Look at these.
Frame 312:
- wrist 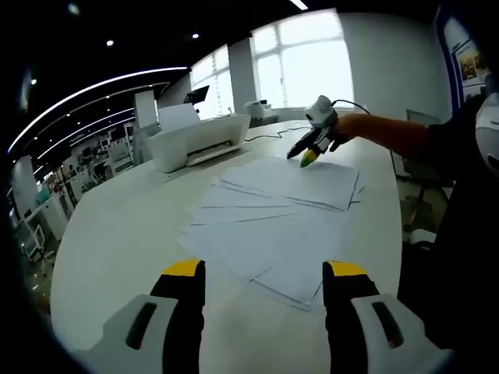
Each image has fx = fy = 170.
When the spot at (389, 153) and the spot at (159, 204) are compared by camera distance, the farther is the spot at (389, 153).
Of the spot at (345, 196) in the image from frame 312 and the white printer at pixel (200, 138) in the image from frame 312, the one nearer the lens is the spot at (345, 196) in the image from frame 312.
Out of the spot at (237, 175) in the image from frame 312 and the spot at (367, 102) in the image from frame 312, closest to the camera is the spot at (237, 175) in the image from frame 312.
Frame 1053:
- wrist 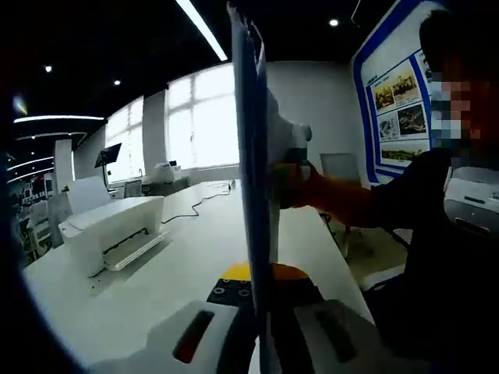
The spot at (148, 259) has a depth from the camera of 36.8 centimeters.
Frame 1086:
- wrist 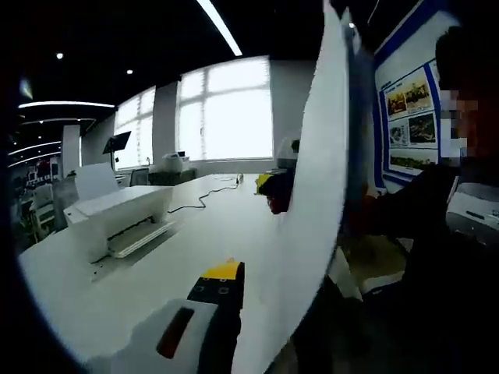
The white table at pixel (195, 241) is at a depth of 45.2 centimeters.
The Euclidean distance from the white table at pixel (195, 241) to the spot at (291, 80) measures 253.3 centimeters.
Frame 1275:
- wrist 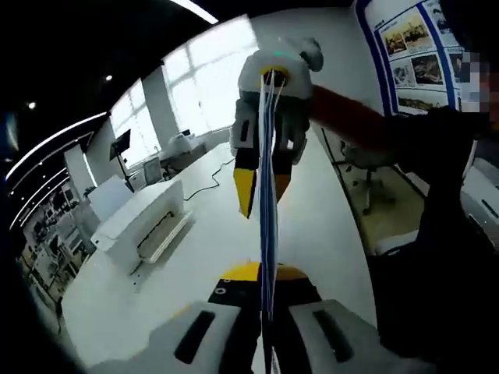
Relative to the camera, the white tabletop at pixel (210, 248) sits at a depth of 42.3 centimeters.
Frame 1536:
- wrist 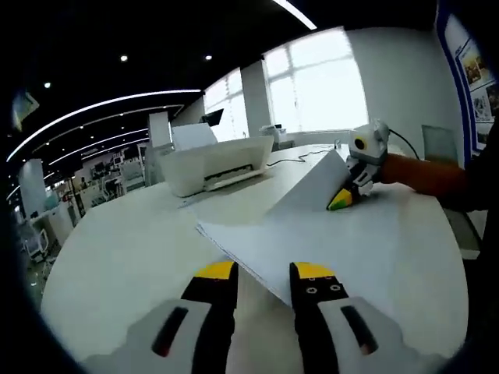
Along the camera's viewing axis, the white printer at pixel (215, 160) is 53.3 centimeters out.
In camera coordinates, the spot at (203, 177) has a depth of 51.1 centimeters.
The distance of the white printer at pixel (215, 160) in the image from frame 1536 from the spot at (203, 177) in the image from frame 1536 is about 7.3 centimeters.
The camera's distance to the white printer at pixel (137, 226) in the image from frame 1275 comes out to 39.3 centimeters.
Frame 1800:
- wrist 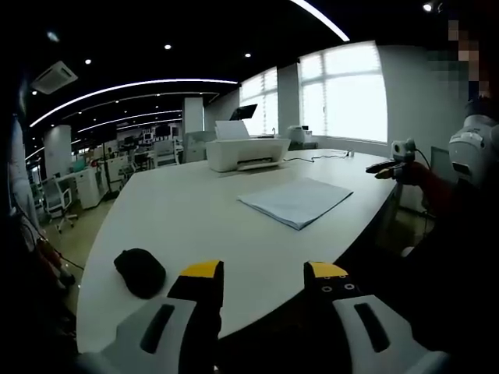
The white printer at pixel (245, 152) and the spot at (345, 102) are 240.5 centimeters apart.
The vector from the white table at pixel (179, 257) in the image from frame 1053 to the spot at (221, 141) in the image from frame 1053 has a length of 227.7 centimeters.
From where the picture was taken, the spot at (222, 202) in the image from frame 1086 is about 85.2 centimeters away.
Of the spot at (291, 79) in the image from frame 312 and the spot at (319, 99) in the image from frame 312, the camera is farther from the spot at (291, 79) in the image from frame 312.
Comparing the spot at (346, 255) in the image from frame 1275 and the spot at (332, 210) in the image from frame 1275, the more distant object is the spot at (332, 210) in the image from frame 1275.
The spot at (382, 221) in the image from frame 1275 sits 117.9 centimeters from the camera.
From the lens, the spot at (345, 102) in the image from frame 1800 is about 222.6 centimeters away.
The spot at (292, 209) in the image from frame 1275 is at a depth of 49.1 centimeters.
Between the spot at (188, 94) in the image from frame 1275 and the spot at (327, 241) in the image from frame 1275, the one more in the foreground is the spot at (327, 241) in the image from frame 1275.
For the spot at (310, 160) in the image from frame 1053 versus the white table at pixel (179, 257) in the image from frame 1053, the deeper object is the spot at (310, 160) in the image from frame 1053.
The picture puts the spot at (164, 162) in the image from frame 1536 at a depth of 48.1 centimeters.
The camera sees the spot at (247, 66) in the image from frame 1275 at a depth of 12.5 centimeters.
